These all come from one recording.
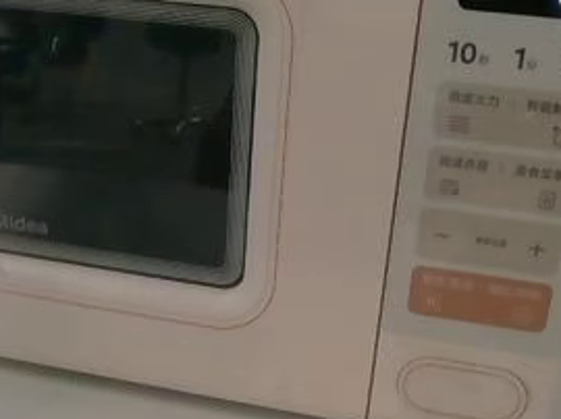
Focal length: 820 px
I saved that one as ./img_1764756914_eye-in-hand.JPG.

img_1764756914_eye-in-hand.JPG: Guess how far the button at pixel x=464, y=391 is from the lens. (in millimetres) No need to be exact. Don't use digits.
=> three hundred seventy millimetres
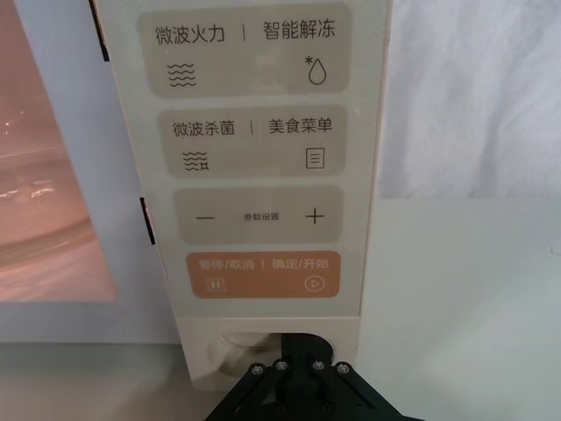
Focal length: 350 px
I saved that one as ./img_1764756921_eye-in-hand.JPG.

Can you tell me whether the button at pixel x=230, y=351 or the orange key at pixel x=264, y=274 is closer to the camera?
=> the orange key
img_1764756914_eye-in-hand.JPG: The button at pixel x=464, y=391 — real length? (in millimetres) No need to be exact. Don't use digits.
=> fifty-eight millimetres
